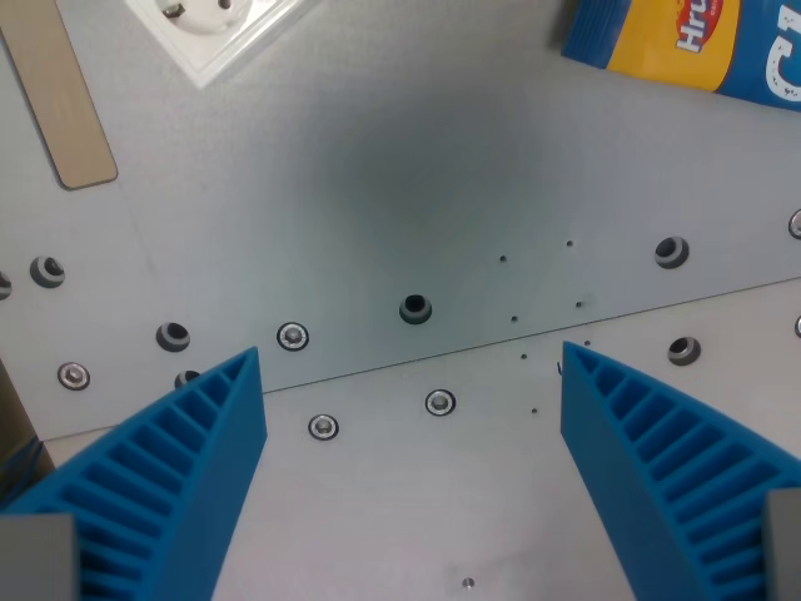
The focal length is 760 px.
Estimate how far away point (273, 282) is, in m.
0.415
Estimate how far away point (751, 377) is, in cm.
44.6
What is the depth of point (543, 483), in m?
0.472
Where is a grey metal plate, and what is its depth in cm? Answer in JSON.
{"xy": [377, 188], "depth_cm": 39.5}
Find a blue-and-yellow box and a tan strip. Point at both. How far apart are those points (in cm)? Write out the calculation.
Blue-and-yellow box: at (682, 44), depth ≈ 34.2 cm
Tan strip: at (56, 93), depth ≈ 37.2 cm
Gap in the image plane ≈ 29.3 cm
Depth gap = 37.2 - 34.2 = 3.0 cm
Total distance = sqrt(gap in the image plane^2 + depth gap^2) = sqrt(29.3^2 + 3.0^2) = 29.5 cm
